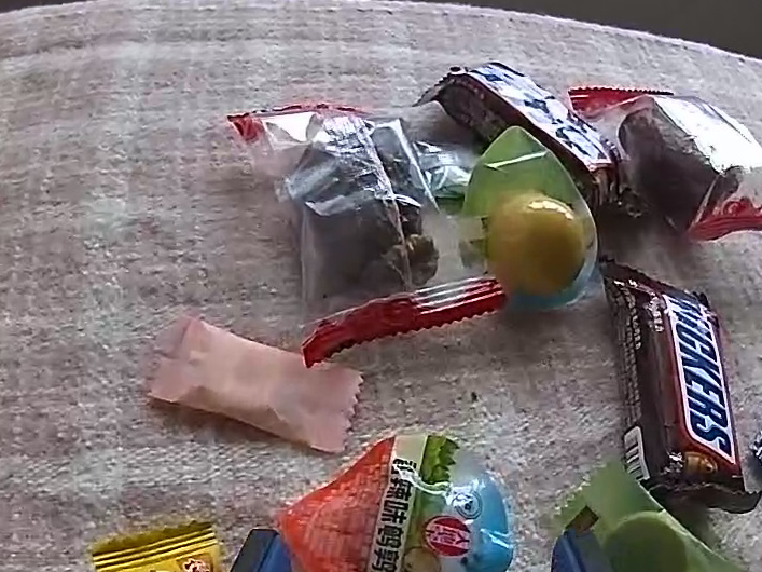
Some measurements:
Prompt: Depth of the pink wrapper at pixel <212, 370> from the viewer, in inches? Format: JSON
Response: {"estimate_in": 5.9}

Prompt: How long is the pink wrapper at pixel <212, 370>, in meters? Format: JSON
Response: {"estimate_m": 0.048}

